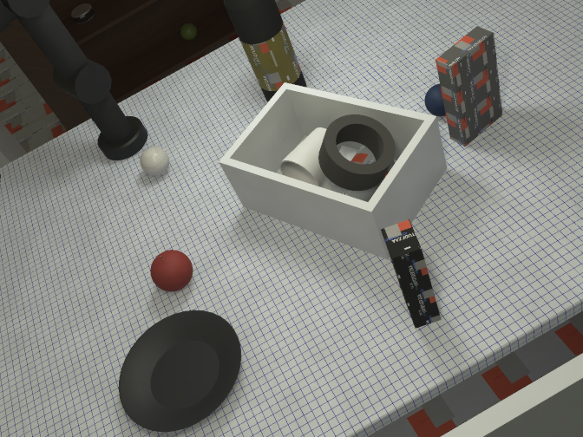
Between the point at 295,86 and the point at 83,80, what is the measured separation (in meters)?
0.400

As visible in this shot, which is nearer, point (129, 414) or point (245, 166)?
point (129, 414)

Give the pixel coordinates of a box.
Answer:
(411, 272)

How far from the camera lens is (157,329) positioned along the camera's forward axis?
1112 millimetres

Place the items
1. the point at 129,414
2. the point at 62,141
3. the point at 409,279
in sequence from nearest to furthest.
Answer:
the point at 409,279
the point at 129,414
the point at 62,141

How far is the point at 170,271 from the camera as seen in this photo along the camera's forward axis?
1.131 m

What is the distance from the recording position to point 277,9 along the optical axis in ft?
4.168

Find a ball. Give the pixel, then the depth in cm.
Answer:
[154,160], 133.6 cm

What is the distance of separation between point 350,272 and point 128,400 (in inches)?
15.28

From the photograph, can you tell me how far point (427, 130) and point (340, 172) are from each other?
0.146 metres

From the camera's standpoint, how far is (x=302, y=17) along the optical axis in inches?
61.65

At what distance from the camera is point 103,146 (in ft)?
4.697

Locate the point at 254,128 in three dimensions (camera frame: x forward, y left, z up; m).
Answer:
(1.193, 0.063, 0.153)

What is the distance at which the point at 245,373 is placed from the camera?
1.037 metres

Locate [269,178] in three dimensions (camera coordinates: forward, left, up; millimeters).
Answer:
(1105, 35, 64)

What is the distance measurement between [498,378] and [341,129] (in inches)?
33.17

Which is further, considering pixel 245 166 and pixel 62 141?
pixel 62 141

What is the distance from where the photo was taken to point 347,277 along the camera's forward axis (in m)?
1.089

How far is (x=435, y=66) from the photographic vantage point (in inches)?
52.44
